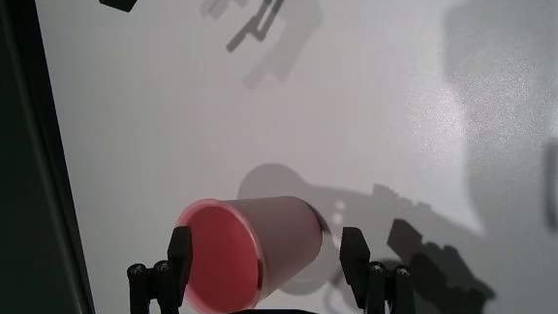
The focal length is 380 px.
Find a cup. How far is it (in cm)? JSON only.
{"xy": [260, 262], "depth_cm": 18.4}
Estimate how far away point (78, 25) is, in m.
0.458
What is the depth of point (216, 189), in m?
0.315
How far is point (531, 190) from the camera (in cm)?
18.6
